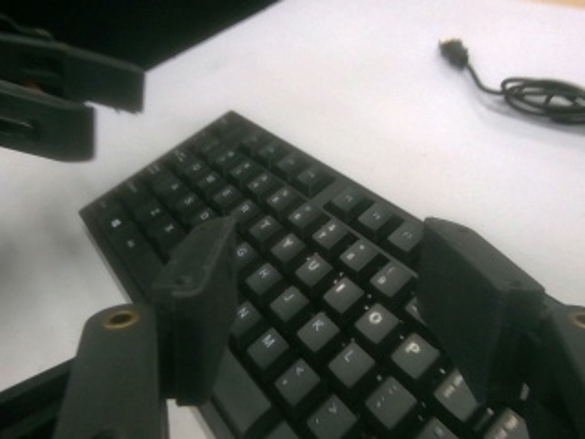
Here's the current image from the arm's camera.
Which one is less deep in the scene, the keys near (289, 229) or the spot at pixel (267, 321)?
The spot at pixel (267, 321).

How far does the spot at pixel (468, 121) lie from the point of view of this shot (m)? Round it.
0.26 metres.

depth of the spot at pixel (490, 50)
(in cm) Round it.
31 centimetres.

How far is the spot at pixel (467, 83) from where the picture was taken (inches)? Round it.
11 inches.

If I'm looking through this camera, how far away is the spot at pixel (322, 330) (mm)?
159 millimetres.

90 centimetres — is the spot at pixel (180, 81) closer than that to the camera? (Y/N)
Y.

